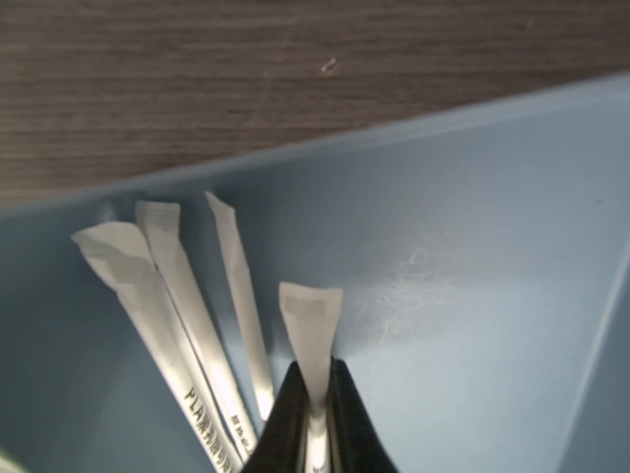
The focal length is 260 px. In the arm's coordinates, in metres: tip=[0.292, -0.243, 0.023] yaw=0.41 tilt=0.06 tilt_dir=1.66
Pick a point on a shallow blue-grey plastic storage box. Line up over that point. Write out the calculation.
Shallow blue-grey plastic storage box: at (493, 222)
Spot straight below the gripper: (310, 378)
Error right in the image ≈ 0.053 m
Error up in the image ≈ 0.056 m
Image right, in the arm's axes = (cos(yaw), sin(yaw)) = (cos(0.41), sin(0.41)) = (0.917, 0.399)
Image up, in the arm's axes = (-sin(yaw), cos(yaw)) = (-0.399, 0.917)
Move = error right × image right + error up × image up = 0.053 × (0.917, 0.399) + 0.056 × (-0.399, 0.917) = (0.026, 0.072) m
New position = tip + move = (0.292, -0.243) + (0.026, 0.072) = (0.318, -0.171) m
Distance to move = √(0.026² + 0.072²) = 0.077 m
Lined up before moving (within 0.02 m)? 0.077 ≥ 0.02, so no
